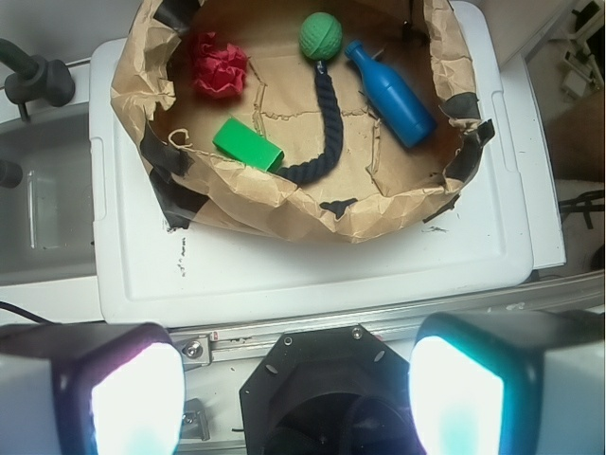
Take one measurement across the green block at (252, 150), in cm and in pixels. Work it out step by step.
Physical span ≈ 6.4 cm
Endpoints: (219, 130), (279, 166)
Span in pixels = √((279 - 219)² + (166 - 130)²) = 70 px
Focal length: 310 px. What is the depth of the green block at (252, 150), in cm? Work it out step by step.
Distance from the camera = focal length · physical span / span in pixels = 310 · 6.4 / 70 = 28.3 cm
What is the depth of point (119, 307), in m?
0.318
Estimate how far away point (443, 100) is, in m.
0.195
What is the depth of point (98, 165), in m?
0.328
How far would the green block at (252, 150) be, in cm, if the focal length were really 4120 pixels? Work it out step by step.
Distance from the camera = focal length · physical span / span in pixels = 4120 · 6.4 / 70 = 376.7 cm
